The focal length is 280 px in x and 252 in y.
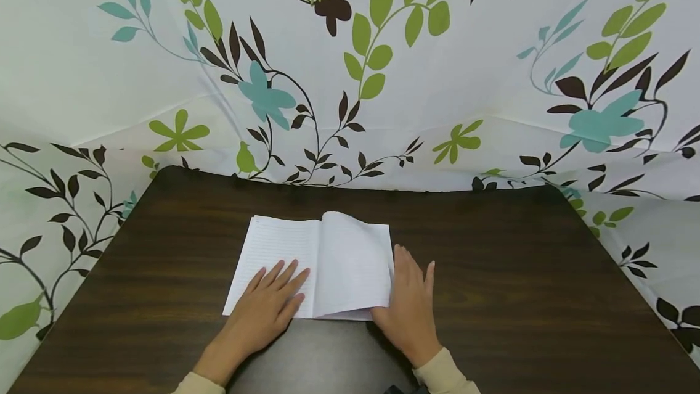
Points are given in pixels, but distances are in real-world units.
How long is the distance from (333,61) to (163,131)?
323mm

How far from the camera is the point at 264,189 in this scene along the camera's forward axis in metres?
0.676

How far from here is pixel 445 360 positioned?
0.382m

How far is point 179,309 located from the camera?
0.445 m

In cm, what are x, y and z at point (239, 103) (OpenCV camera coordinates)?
(-19.5, -18.4, 48.5)

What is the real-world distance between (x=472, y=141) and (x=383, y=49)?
0.997ft

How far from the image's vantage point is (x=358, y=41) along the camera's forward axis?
13.32 inches

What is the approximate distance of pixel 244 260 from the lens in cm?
51.7

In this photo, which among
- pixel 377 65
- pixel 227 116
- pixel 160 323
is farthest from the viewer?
pixel 227 116

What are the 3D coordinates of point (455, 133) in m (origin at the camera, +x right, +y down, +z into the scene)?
(0.196, -0.132, 0.534)

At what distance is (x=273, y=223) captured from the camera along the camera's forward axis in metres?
0.570

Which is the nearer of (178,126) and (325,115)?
(325,115)

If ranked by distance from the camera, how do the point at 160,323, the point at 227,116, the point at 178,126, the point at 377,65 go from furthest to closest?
the point at 227,116 > the point at 178,126 > the point at 160,323 > the point at 377,65

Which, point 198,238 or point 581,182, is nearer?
point 198,238

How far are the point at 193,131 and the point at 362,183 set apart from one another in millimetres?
364

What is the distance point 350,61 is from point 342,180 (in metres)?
0.293

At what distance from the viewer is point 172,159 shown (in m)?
0.646

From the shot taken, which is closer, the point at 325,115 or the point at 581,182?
the point at 325,115

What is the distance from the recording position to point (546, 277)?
0.569 meters

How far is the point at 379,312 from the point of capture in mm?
417

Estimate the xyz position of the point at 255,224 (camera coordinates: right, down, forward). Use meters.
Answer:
(-0.190, 0.062, 0.563)

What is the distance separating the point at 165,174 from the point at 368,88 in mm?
541

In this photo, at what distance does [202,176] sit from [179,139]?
0.183 meters
